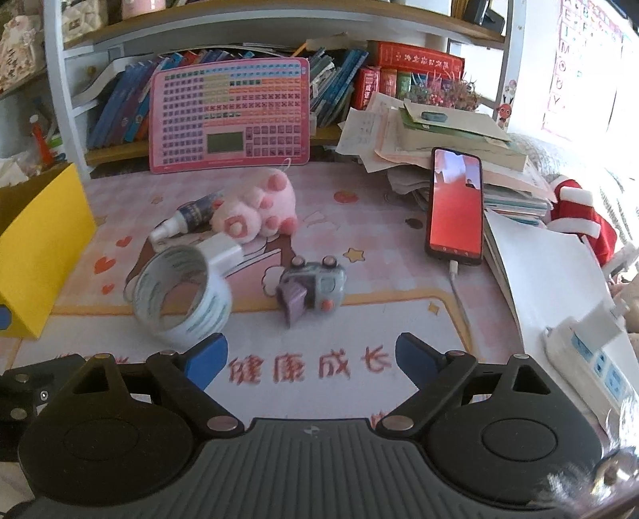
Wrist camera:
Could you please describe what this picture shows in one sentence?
A black gripper with blue tips faces a cluttered desk with a pink checked mat, a roll of tape, a pink plush toy, a phone, stacks of paper and a shelf of books.
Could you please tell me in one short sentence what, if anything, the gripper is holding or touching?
The gripper is not holding anything.
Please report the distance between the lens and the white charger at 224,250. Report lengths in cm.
Roughly 30.6 centimeters
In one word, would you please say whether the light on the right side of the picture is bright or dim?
Bright
